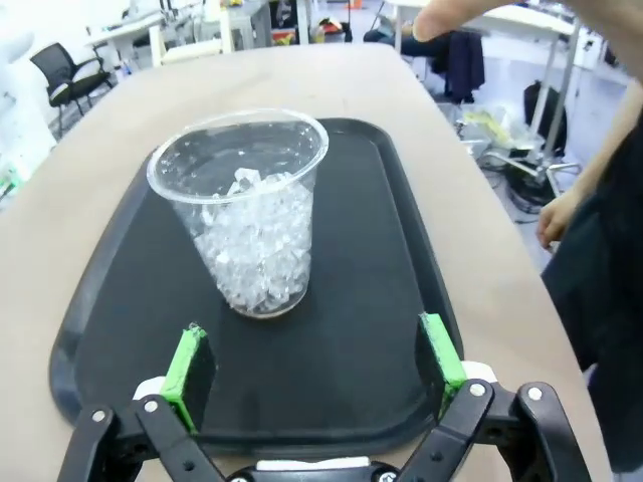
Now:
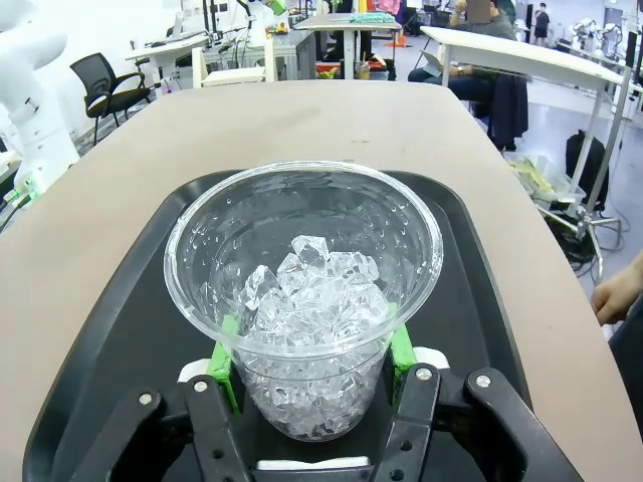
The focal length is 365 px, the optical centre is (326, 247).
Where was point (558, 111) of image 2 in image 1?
[519, 64]
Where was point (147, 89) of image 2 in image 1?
[106, 73]
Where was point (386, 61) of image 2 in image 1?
[342, 24]
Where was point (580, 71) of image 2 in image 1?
[530, 24]
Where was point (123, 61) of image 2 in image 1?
[81, 48]
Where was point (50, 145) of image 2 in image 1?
[29, 133]
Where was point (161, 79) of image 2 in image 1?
[120, 62]
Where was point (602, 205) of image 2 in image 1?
[562, 151]
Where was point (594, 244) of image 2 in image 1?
[552, 187]
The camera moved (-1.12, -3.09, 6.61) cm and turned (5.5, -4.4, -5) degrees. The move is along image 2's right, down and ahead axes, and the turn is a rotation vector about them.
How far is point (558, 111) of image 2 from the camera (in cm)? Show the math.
Same point in image 1: (519, 64)
Lens distortion: too large to triangulate
Depth: about 338.9 cm
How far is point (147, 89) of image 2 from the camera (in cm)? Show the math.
Same point in image 1: (106, 73)
Lens distortion: too large to triangulate
Depth: about 231.7 cm
